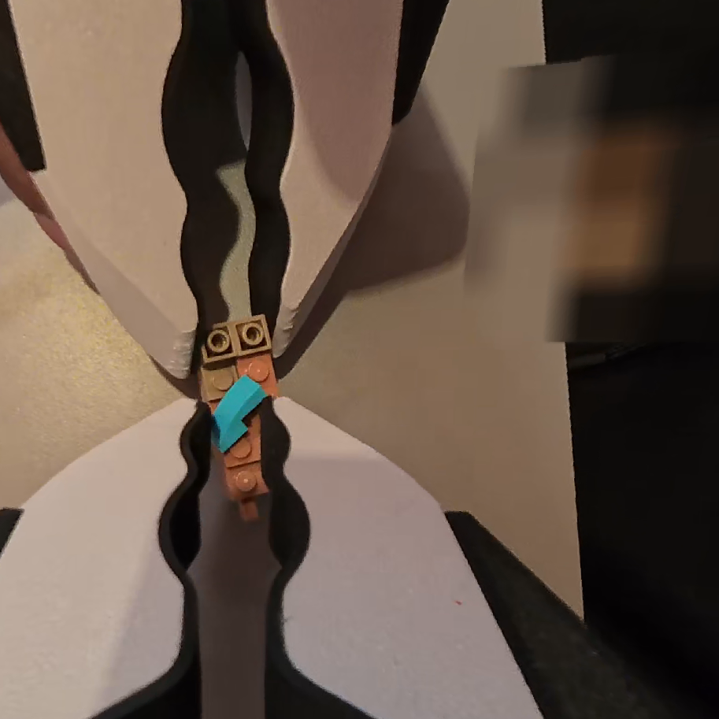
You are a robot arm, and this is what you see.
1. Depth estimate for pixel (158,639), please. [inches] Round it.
3in
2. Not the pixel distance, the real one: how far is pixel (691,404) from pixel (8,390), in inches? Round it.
8in
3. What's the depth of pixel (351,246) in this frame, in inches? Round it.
7in
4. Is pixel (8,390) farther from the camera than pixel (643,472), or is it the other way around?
Pixel (643,472)
